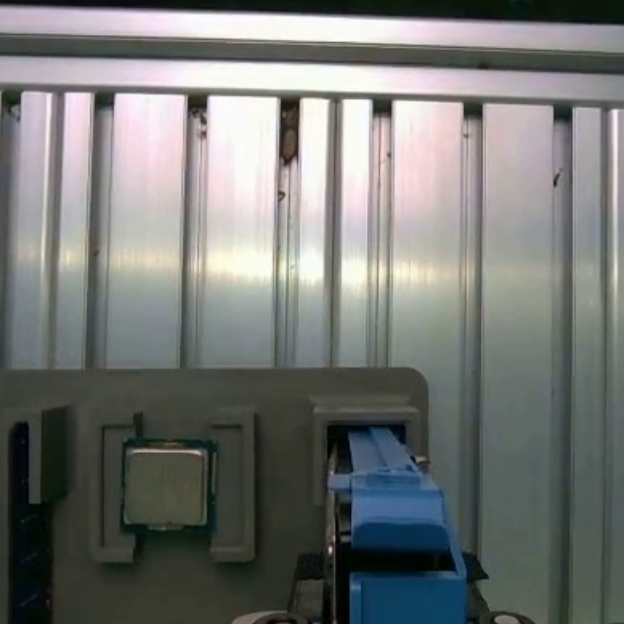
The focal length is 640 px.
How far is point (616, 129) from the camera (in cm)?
28.0
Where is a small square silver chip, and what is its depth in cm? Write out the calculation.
Pixel: (164, 472)
Edge pixels: (166, 443), (166, 530)
Size in the image = 530 - 443 = 87 px
True size ≈ 3.4 cm
Distance from the camera = focal length · true size / size in the image = 640 · 3.4 / 87 = 25.0 cm
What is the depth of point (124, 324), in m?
0.270
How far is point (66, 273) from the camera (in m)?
0.270
